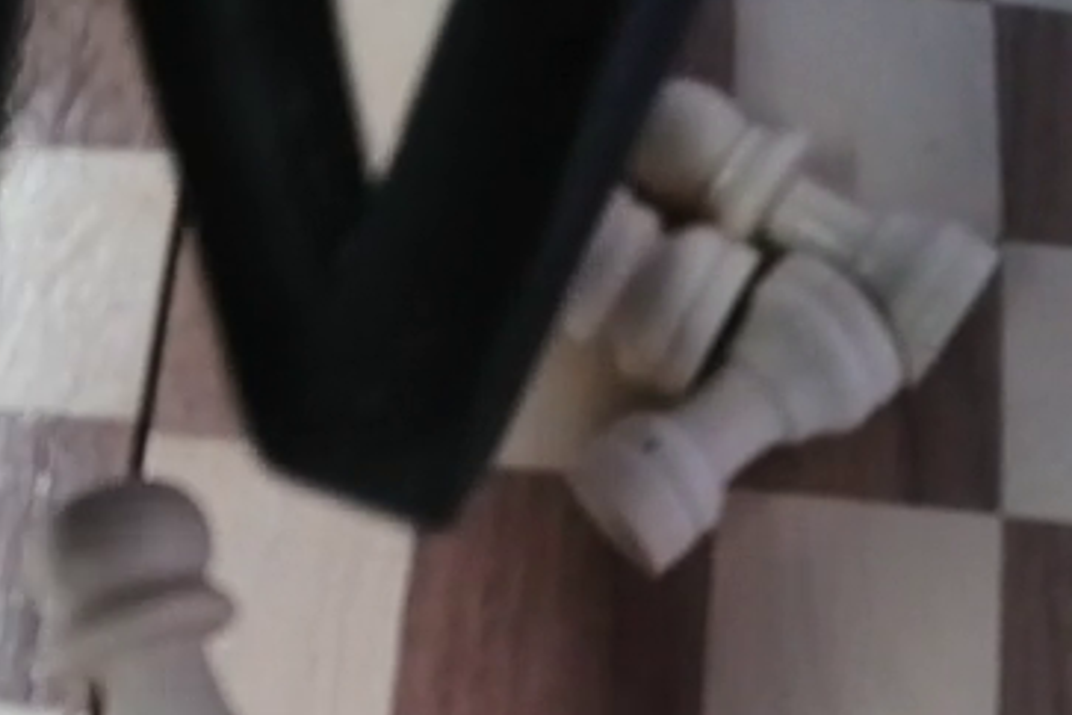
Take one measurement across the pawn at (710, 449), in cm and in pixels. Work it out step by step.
True size ≈ 3.3 cm
Edges: (615, 542), (863, 302)
Size in pixels = √((863 - 615)² + (542 - 302)²) = 345 px
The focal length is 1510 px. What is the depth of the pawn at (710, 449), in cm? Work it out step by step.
Distance = focal length × true size / size in pixels = 1510 × 3.3 / 345 = 14.4 cm
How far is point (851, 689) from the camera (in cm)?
14.2
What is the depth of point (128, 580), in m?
0.087
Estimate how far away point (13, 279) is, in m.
0.161
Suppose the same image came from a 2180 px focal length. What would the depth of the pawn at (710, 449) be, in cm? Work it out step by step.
Distance = focal length × true size / size in pixels = 2180 × 3.3 / 345 = 20.9 cm
